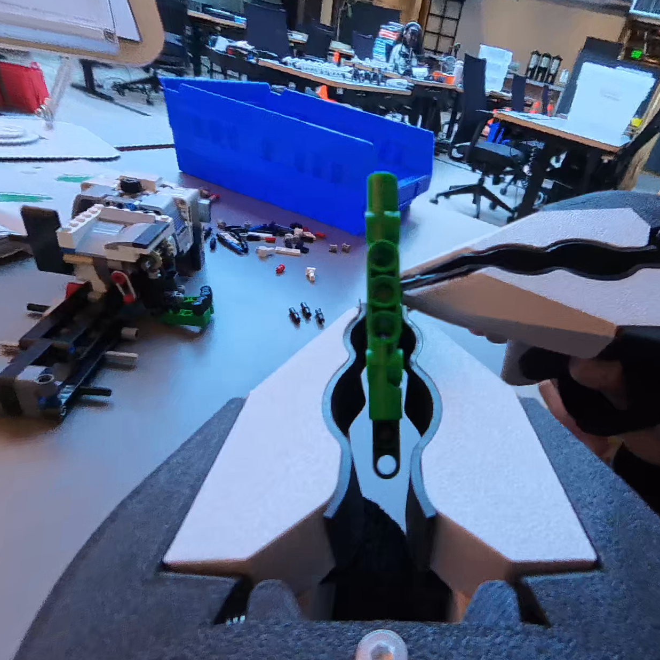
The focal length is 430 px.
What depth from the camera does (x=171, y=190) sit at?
1.160ft

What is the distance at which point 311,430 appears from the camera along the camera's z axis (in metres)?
0.087

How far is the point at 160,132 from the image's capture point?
76.2 cm

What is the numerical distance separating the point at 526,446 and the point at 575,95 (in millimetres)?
4342

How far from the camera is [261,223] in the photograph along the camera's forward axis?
50.6 cm

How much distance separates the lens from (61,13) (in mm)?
510

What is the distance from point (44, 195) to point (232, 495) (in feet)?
1.536

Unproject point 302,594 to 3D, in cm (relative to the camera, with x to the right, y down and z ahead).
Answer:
(-0.4, 4.3, 6.8)

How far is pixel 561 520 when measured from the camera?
0.207 ft

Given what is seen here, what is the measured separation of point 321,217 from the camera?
0.532 meters

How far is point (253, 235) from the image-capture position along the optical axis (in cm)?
46.0

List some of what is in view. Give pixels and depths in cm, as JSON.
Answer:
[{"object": "green Lego panel", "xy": [382, 270], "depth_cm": 9.6}, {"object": "blue bin", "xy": [298, 159], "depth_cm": 50.7}, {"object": "part-built white truck", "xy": [120, 236], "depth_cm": 28.2}]

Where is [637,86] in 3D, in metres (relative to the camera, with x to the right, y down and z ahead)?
(2.386, -1.863, 3.137)
